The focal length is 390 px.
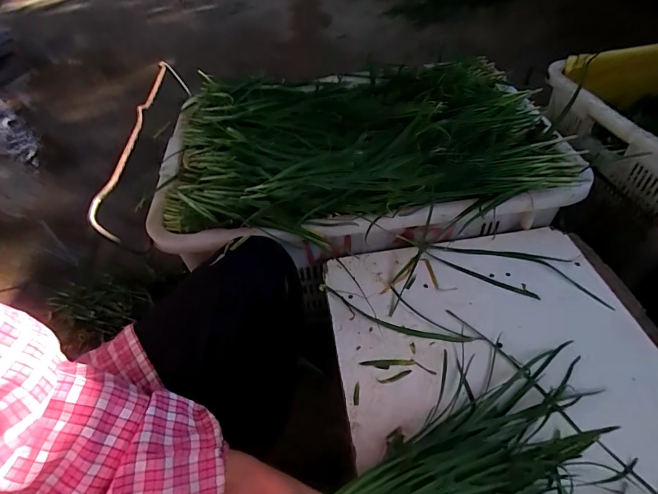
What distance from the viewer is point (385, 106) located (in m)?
0.768

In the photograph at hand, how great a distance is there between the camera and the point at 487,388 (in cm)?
44.1

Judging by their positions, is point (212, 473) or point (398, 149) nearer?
point (212, 473)

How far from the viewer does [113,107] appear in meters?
1.467

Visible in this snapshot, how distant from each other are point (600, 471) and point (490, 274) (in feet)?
0.822

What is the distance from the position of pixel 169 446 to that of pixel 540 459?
340 millimetres

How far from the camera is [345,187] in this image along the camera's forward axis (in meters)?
0.566

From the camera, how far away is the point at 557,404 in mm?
420

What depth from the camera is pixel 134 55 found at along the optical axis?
168.7 centimetres

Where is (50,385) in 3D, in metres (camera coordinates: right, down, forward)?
(-0.188, 0.093, 0.262)

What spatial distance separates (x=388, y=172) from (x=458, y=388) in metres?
0.316

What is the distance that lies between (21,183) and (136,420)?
3.990 feet

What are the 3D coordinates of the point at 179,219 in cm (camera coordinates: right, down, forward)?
(-21.3, -4.0, 55.1)

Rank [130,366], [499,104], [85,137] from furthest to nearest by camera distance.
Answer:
[85,137]
[499,104]
[130,366]

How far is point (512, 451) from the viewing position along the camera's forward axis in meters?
0.380

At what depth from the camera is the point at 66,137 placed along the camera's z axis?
53.65 inches

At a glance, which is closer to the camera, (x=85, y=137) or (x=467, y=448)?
(x=467, y=448)

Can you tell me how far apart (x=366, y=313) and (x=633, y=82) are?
0.822 metres

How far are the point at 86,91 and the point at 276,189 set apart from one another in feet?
4.975

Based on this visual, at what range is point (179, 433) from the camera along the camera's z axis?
0.304 m

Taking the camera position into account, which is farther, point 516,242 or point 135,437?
point 516,242

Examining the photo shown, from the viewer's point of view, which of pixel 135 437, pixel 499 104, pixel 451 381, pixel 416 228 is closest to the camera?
pixel 135 437

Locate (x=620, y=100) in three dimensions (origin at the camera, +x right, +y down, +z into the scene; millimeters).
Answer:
(660, -331, 881)
